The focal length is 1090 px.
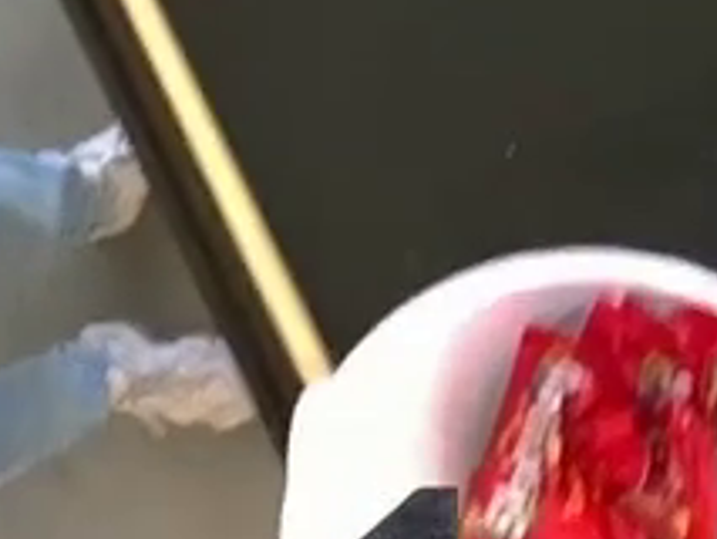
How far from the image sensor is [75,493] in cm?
153.5

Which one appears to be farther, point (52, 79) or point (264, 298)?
point (52, 79)

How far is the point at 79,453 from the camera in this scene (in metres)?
1.52

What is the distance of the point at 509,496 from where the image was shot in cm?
30.9

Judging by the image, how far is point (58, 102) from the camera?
139.6 centimetres

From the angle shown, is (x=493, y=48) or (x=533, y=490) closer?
(x=533, y=490)

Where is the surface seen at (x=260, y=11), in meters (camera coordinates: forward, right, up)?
(0.372, -0.030, 0.084)

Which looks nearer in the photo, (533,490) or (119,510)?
(533,490)

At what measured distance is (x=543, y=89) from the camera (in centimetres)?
33.8

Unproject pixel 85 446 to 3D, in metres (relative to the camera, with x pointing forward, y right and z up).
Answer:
(1.519, -0.361, -0.240)

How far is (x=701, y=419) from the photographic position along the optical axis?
0.960 ft

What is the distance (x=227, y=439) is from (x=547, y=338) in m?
1.15

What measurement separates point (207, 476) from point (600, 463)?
1199 mm

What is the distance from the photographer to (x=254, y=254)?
1.258 ft

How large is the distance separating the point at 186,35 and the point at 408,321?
18.2 cm

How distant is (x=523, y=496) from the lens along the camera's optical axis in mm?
306

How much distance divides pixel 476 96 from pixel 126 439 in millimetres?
1227
